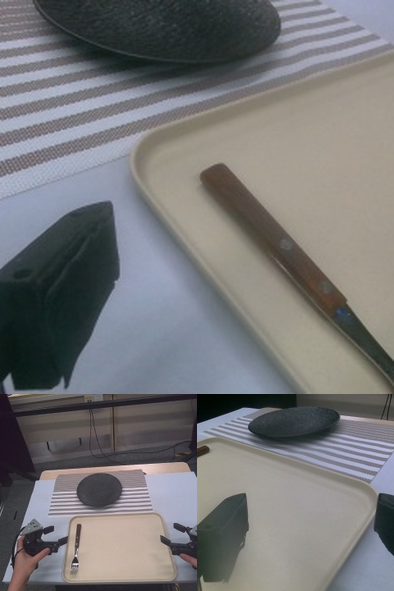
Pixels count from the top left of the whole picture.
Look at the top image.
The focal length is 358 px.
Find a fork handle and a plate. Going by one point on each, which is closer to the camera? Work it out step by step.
Fork handle: at (273, 242), depth: about 17.9 cm
Plate: at (159, 25), depth: about 31.3 cm
Depths: 17.9 < 31.3
Closer to the camera: fork handle
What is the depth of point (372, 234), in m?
0.206
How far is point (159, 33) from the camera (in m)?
0.302
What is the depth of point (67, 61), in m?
0.264
